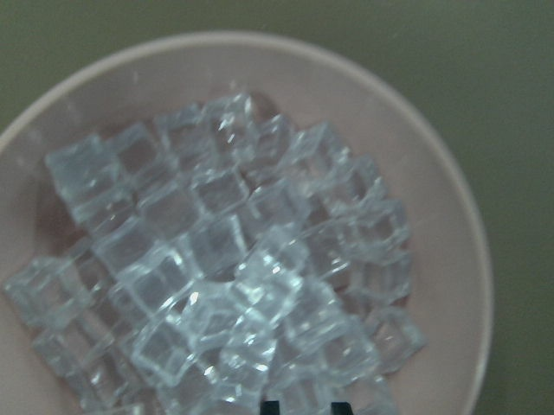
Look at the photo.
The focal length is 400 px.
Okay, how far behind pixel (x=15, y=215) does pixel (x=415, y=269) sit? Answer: 39 mm farther.
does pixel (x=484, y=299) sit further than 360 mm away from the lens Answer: No.
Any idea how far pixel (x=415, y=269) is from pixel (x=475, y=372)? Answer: It comes to 50 mm.
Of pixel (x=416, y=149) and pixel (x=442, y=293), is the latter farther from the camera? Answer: Yes.
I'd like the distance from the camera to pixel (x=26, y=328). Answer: Somewhere near 165 mm.
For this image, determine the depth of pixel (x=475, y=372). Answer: I'd say 154 mm.
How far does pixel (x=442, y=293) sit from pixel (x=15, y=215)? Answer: Roughly 172 mm in a straight line.
